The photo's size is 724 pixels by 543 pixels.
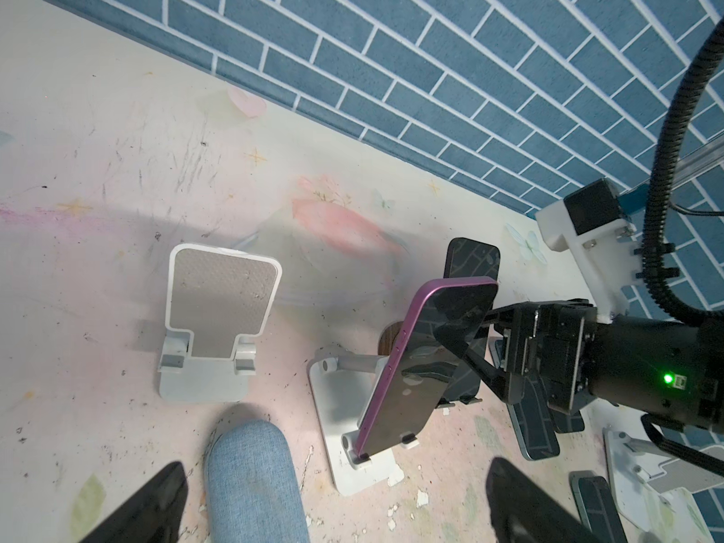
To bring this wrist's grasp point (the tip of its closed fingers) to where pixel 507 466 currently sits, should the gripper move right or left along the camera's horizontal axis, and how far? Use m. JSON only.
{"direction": "right", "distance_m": 0.051}

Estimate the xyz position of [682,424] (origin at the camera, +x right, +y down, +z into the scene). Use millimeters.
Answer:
(165, 74, 168)

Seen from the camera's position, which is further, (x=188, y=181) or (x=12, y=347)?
(x=188, y=181)

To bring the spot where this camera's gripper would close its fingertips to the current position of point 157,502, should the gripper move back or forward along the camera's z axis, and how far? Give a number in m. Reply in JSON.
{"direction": "back", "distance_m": 0.021}

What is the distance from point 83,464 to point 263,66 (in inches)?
19.19

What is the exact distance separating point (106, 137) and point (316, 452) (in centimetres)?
35.4

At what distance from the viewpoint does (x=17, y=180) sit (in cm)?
23.5

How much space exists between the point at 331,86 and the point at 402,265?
286mm

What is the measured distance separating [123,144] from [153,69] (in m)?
0.128

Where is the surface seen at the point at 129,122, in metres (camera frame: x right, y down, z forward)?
(-0.250, -0.148, 0.317)

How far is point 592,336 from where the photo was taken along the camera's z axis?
0.198 meters

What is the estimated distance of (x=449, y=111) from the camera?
1.814ft

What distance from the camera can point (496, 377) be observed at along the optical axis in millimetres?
201

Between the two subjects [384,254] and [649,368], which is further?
[384,254]

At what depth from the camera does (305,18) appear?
1.378 ft

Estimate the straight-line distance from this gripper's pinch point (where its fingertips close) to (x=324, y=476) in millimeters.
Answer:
196

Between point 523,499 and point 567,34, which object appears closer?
point 523,499

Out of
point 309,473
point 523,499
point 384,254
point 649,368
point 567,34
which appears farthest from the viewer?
point 567,34

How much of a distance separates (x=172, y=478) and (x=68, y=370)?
19.7 cm

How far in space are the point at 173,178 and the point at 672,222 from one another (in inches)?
37.39

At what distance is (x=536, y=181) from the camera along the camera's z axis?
711 mm

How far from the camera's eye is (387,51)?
1.528ft

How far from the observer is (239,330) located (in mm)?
216

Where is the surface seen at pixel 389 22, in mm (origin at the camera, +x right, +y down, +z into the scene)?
(33, -307, 438)

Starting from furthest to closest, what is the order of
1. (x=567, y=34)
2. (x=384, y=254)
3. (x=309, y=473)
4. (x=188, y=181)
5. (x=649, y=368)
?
(x=567, y=34) → (x=384, y=254) → (x=188, y=181) → (x=309, y=473) → (x=649, y=368)

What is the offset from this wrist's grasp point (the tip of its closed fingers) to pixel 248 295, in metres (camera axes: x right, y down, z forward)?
(-0.069, -0.042, 0.112)

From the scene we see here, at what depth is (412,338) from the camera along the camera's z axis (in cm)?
18.0
